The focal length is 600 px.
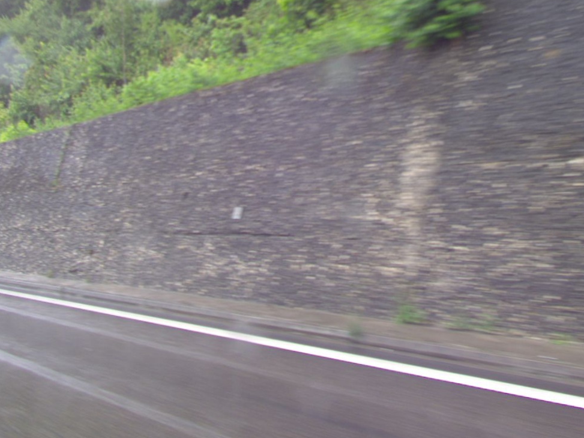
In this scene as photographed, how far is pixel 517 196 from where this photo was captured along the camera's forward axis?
7.33 metres

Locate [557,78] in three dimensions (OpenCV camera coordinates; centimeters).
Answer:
(330, -169, 742)

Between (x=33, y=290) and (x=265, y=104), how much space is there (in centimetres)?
717

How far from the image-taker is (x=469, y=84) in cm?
822

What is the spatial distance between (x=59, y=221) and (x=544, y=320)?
12.6 metres

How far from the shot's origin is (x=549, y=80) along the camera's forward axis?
751 cm

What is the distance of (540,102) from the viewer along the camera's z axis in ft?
24.6

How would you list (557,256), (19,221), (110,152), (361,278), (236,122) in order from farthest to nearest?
1. (19,221)
2. (110,152)
3. (236,122)
4. (361,278)
5. (557,256)

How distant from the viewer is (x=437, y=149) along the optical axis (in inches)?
326

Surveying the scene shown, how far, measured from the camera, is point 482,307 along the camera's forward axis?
7.11m

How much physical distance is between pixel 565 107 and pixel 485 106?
1084 mm

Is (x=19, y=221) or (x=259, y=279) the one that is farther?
(x=19, y=221)

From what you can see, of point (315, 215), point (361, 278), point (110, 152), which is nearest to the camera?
point (361, 278)

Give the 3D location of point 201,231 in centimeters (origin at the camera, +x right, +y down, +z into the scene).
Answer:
(-171, 23, 1135)

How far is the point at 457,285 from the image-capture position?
7.48m

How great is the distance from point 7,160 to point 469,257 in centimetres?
1685

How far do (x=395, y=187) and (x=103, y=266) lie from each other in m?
7.60

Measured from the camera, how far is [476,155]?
313 inches

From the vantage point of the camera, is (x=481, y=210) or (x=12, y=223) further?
(x=12, y=223)

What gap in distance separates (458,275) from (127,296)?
679 cm

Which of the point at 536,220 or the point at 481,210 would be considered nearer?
the point at 536,220

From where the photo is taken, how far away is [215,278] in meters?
10.7

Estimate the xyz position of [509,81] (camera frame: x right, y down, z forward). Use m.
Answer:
(2.86, -1.75, 7.82)
